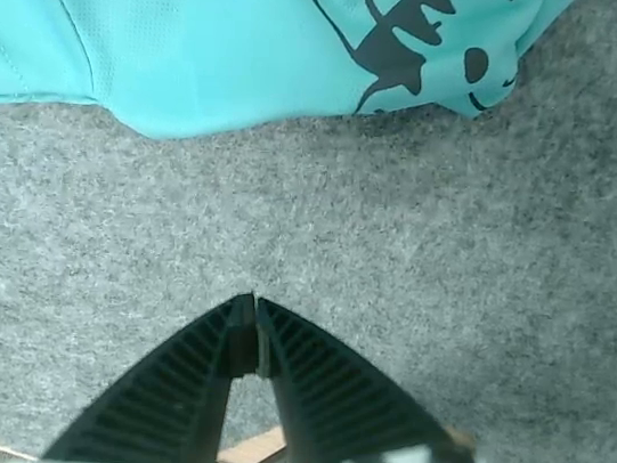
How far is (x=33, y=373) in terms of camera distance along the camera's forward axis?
0.744 feet

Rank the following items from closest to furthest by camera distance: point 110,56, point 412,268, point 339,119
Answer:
point 110,56
point 339,119
point 412,268

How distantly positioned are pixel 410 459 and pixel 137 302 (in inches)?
6.54

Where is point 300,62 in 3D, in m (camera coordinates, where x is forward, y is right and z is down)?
(0.150, -0.002, -0.050)

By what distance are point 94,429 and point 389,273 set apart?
0.491 ft

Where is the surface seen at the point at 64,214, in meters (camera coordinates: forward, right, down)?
(0.203, -0.098, -0.007)

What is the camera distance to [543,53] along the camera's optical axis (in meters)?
0.189

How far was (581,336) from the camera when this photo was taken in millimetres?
231

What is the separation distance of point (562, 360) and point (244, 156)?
0.544 feet

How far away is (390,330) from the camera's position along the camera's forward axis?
0.225m

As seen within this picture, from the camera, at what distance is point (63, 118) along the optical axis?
0.190 metres

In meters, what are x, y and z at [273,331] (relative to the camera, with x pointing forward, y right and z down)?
(0.113, -0.008, 0.022)

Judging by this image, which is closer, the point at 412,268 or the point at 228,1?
the point at 228,1

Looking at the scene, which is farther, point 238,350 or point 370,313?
point 370,313

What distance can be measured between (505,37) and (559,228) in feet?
0.281

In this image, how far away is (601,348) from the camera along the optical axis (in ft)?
0.765

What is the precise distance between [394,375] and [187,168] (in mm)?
128

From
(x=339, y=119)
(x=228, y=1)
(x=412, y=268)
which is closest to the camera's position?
(x=228, y=1)

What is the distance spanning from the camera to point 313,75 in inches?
5.78

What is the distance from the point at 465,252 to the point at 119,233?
14.2 cm

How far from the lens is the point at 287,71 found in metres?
0.152

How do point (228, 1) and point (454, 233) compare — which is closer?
point (228, 1)

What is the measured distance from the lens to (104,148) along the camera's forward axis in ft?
0.638
